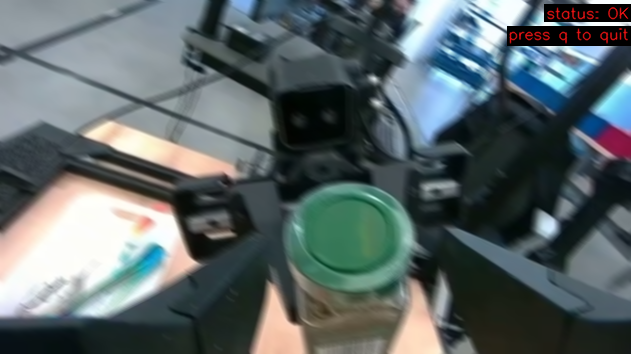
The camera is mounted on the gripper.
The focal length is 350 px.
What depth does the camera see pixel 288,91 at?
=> Pixel 288,91 sits about 0.195 meters away.
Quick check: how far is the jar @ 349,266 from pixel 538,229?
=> roughly 1.758 meters
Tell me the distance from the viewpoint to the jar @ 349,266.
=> 0.114 meters.
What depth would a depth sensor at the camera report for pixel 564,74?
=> Roughly 4.483 meters from the viewpoint.
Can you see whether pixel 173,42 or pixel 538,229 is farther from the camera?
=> Pixel 173,42 is deeper.
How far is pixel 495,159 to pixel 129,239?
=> Approximately 1.623 meters.
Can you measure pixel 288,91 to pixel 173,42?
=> Just about 3.738 meters.
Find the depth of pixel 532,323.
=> 0.066 meters.
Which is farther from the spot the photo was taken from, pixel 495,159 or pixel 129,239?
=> Pixel 495,159, I'd say.
